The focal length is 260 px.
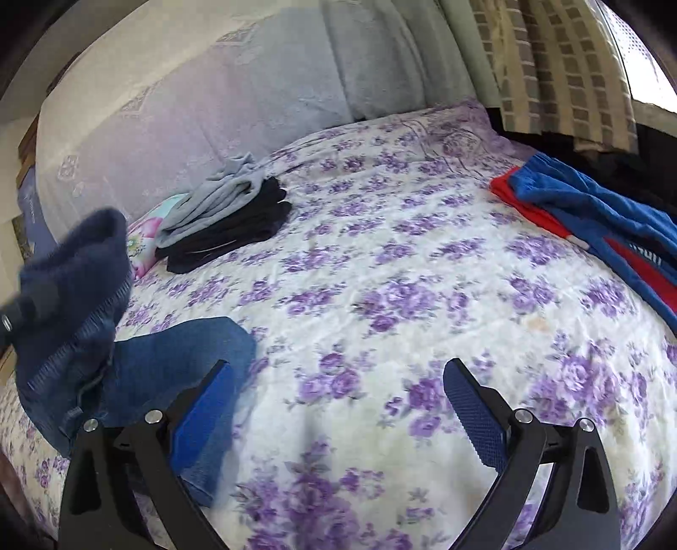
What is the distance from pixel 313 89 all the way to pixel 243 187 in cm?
44.5

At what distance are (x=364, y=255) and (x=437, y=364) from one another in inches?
6.91

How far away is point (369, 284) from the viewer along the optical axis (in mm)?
243

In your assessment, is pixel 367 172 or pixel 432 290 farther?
pixel 367 172

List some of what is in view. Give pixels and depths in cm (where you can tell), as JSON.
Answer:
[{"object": "bedspread", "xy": [402, 275], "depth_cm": 23.8}, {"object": "curtain", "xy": [563, 72]}, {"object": "pants", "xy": [169, 360]}, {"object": "waistband", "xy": [81, 254]}]

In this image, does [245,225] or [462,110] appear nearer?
[245,225]

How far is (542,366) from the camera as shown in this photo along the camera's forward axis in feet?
0.368

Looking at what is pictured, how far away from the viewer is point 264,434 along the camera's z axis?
0.136 m

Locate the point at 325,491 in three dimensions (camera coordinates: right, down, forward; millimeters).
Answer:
(-8, 101, 100)

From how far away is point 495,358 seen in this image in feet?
0.434

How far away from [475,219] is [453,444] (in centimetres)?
28.1

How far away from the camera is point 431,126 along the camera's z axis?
56.7cm

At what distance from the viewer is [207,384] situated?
84 millimetres

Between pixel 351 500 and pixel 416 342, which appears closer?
pixel 351 500

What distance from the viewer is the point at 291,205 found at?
590 millimetres

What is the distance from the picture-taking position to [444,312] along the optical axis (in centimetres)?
18.1

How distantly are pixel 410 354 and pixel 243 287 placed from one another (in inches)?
8.90

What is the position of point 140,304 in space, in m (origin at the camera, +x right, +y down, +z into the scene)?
(-0.370, 0.029, 0.378)
